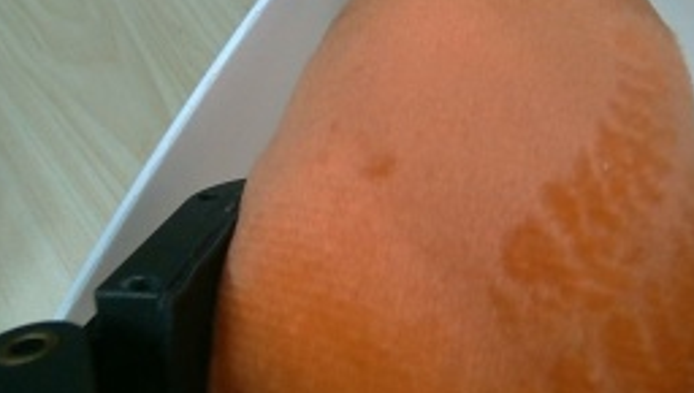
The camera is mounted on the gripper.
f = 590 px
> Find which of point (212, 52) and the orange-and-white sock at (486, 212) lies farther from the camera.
That would be point (212, 52).
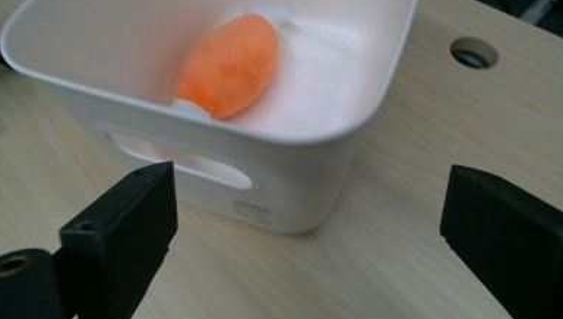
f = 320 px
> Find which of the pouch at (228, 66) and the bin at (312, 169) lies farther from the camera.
That would be the pouch.
